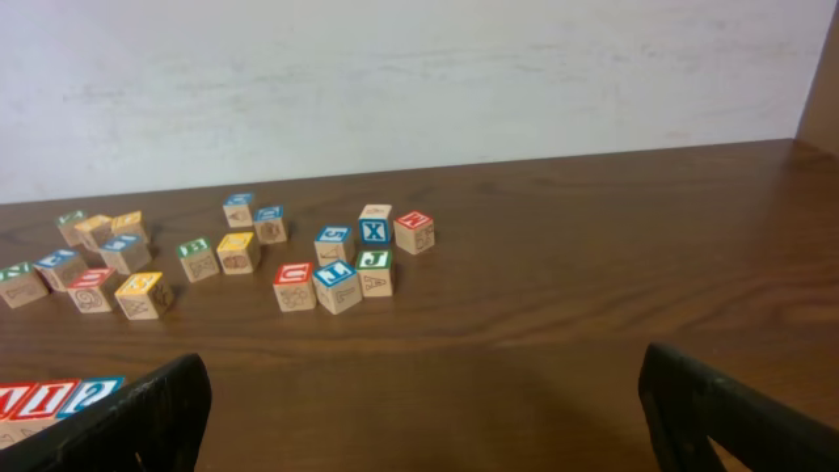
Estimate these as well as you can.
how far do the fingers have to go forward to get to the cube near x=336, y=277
About 9.3 inches
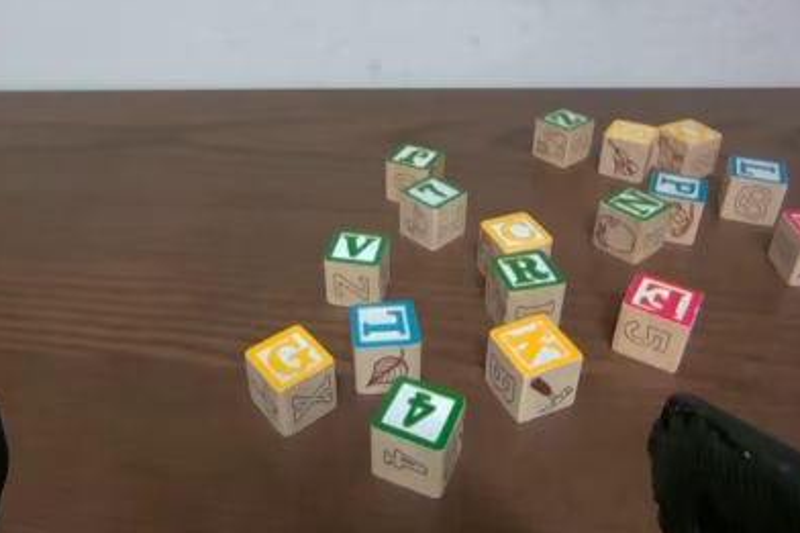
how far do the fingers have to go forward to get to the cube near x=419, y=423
About 4.8 inches
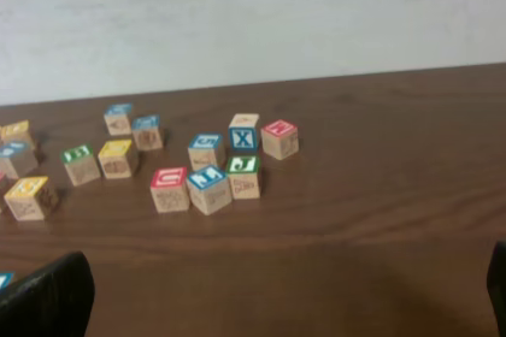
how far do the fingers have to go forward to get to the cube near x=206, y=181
About 9.4 inches
